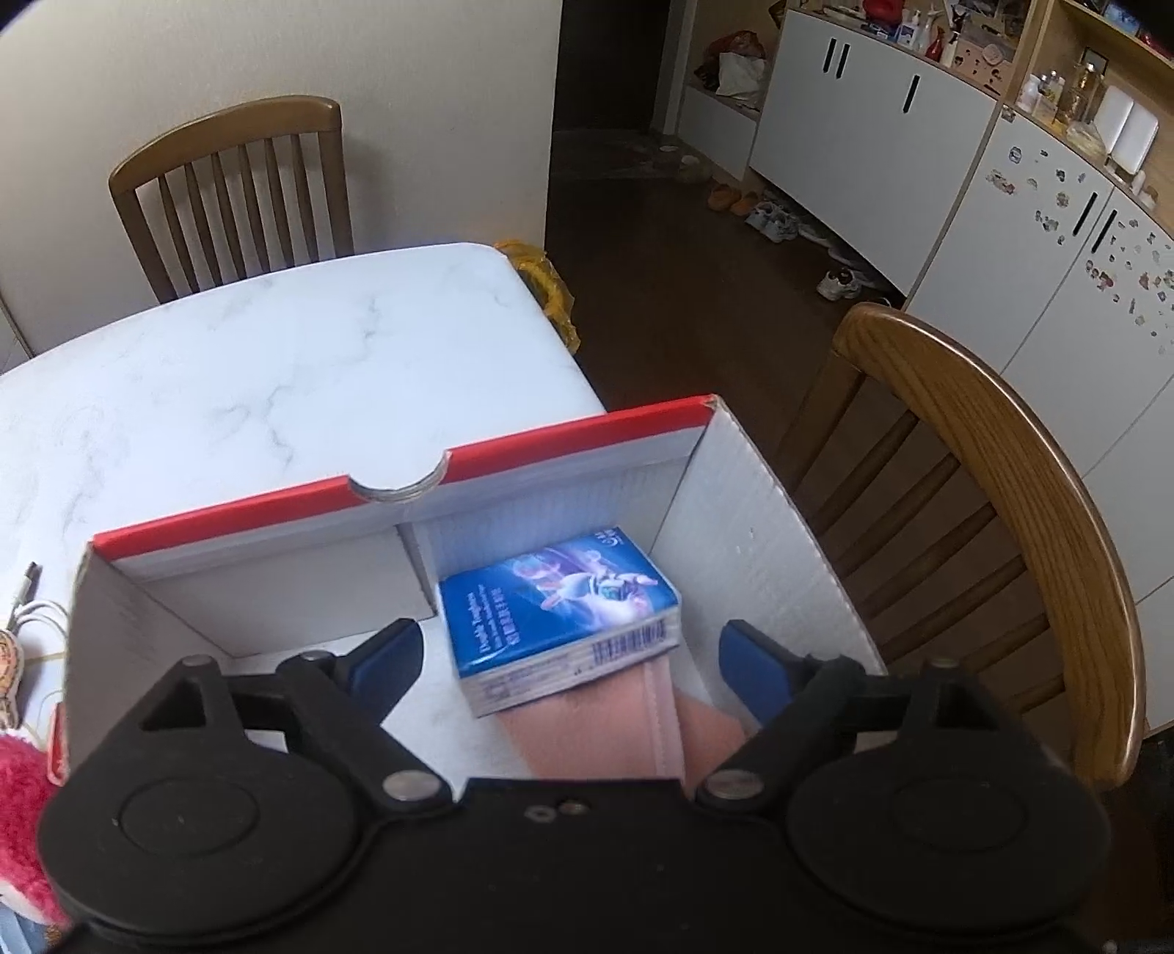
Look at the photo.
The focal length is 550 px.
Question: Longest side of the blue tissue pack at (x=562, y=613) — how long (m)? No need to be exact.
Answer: It's 0.07m long.

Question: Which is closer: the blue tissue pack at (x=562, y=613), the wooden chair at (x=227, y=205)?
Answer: The blue tissue pack is in front.

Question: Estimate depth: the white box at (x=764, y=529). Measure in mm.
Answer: Estimated at 152mm.

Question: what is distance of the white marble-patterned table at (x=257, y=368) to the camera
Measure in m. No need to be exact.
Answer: Maybe 0.29m.

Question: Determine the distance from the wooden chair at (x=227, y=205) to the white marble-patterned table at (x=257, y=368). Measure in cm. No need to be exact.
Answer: Somewhere around 74cm.

